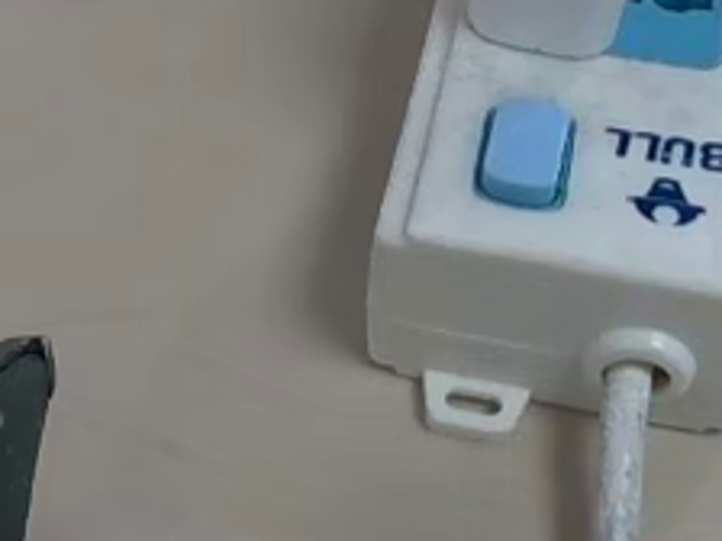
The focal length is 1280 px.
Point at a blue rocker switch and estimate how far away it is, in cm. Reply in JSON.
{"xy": [523, 156], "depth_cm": 17.5}
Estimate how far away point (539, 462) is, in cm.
18.8
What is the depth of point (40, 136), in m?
0.22
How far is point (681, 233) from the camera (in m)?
0.17
